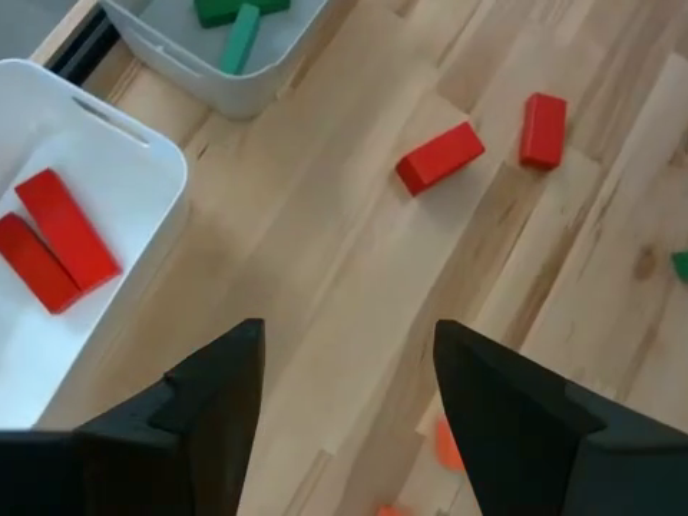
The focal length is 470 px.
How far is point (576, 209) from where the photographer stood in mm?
405

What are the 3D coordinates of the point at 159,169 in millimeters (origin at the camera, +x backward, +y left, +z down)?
(-333, 135, -65)

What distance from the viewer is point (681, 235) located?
1.379 ft

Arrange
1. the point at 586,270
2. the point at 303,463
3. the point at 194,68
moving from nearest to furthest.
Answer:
the point at 194,68 < the point at 303,463 < the point at 586,270

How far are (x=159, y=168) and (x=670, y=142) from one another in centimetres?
44.3

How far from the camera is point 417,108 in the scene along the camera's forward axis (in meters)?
0.39

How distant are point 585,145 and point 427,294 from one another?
0.20 metres

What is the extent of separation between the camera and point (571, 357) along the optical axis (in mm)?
382

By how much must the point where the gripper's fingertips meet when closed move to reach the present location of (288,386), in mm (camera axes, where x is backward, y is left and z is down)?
(-230, 44, 74)

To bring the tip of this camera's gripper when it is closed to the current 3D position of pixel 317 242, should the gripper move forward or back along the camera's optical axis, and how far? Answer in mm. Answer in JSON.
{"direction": "forward", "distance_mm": 249}

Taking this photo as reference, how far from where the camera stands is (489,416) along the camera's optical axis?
0.274ft

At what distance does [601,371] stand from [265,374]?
0.27m

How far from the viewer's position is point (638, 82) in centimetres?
44.1

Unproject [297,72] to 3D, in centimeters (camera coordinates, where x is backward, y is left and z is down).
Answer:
(-38.2, 3.9, -15.3)

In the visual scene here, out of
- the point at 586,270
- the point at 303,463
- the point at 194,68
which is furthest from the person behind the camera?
the point at 586,270

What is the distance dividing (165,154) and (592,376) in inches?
14.41

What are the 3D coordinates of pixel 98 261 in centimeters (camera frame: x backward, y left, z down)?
(-31.4, 17.2, 0.3)

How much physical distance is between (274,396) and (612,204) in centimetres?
32.8

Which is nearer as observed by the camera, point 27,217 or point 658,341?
point 27,217

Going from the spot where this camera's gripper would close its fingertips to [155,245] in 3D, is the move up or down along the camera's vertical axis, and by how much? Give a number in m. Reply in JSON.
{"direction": "up", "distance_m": 0.028}

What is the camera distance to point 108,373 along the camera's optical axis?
31.8 cm

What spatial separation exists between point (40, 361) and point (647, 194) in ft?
1.67

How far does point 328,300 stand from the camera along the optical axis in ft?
1.16

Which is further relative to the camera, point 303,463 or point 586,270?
point 586,270

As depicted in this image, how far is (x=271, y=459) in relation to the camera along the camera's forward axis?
33.0cm

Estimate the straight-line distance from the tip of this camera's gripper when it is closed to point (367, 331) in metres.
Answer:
0.25
